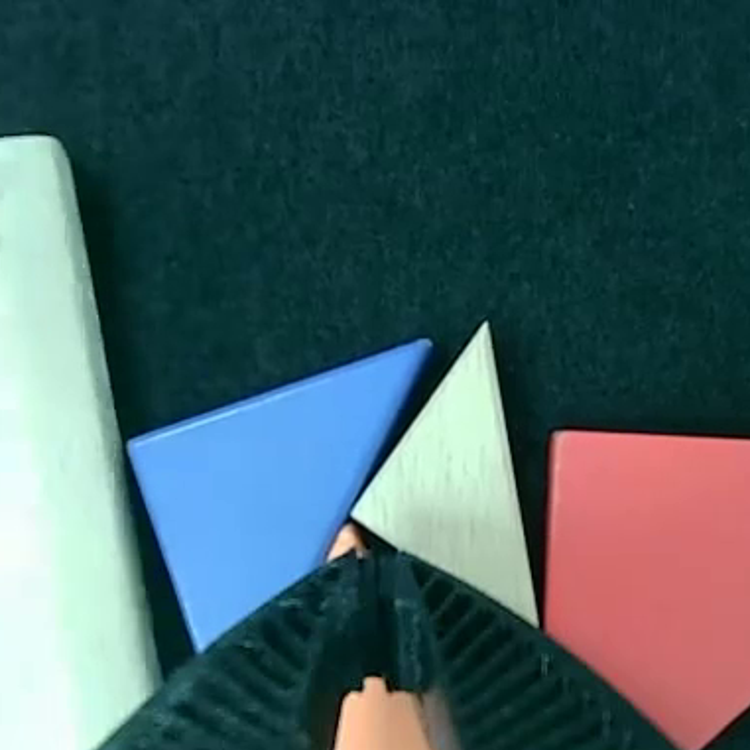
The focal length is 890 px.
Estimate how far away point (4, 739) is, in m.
0.139
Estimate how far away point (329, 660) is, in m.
0.107
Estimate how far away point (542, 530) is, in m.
0.137
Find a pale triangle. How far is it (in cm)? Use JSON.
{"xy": [457, 493], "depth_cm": 13.2}
